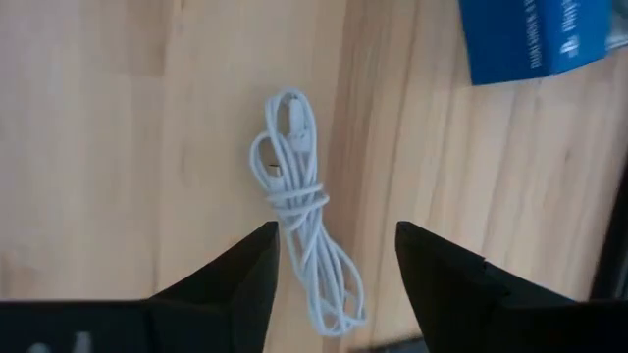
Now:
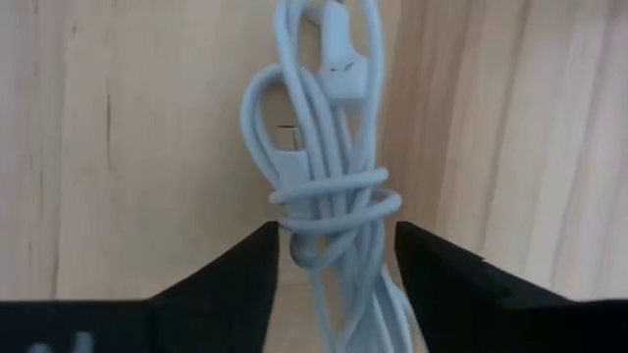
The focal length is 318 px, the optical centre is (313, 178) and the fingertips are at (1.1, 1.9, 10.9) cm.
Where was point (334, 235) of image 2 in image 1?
[297, 215]
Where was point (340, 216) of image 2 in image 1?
[300, 206]
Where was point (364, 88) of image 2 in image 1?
[309, 147]
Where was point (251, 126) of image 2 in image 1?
[255, 164]
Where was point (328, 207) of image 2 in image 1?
[294, 202]
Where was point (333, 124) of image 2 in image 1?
[295, 163]
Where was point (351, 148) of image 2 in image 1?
[304, 173]
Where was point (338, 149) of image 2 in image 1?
[298, 175]
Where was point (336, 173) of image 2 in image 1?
[297, 187]
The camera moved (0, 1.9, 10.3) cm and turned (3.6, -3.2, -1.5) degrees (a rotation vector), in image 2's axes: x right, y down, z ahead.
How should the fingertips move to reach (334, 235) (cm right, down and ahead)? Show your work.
Same point in image 1: (297, 215)
Lens distortion: small, but there's too little parallax to triangulate reliably
Estimated depth ~ 10.1 cm
Right of the camera = (x - centre x) * depth / focal length = (334 - 313) * 10.1 / 318 = 0.7 cm
Down from the camera = (y - centre y) * depth / focal length = (235 - 178) * 10.1 / 318 = 1.8 cm
Offset = (right, down, depth) - fingertips = (0.7, 1.8, 10.1) - (1.1, 1.9, 10.9) = (-0.4, -0.1, -0.8) cm
Would closing now pinch that exact spot? yes
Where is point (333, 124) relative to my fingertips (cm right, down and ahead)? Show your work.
Same point in image 1: (295, 163)
Lens distortion: small
Without the rotation = (295, 163) rotated by (-3.6, 3.2, 1.5) degrees = (313, 183)
Parallax in y = 183 - 124 = 59 px
Pixels from centre = 183 - 178 = 5 px
Depth = (focal length * move down - pixels from centre * move ahead) / parallax = (318 * 1.9 - 5 * 10.3) / 59 = (604.2 - 51.5) / 59 = 552.7 / 59 = 9.4 cm
Right of the camera = (x - centre x) * depth / focal length = (333 - 313) * 9.4 / 318 = 0.6 cm
Down from the camera = (y - centre y) * depth / focal length = (124 - 178) * 9.4 / 318 = -1.6 cm
Offset = (right, down, depth) - fingertips = (0.6, -1.6, 9.4) - (1.1, 1.9, 10.9) = (-0.5, -3.5, -1.5) cm
Would closing now pinch that exact spot? no
